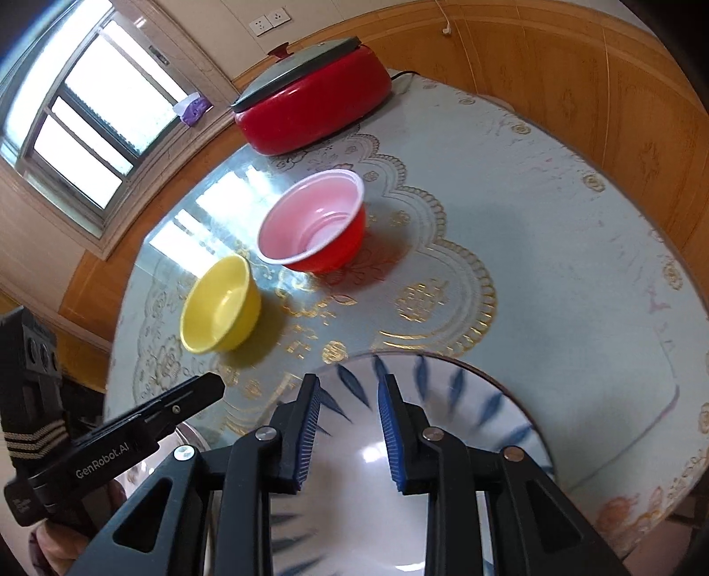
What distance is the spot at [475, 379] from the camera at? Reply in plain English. Roughly 116 millimetres.
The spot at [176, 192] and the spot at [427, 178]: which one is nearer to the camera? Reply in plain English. The spot at [427, 178].
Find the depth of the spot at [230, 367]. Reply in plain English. I'd say 272 millimetres.
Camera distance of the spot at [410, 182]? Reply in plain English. Its depth is about 274 millimetres.
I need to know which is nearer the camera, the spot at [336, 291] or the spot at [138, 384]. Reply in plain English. It looks like the spot at [336, 291] is nearer.
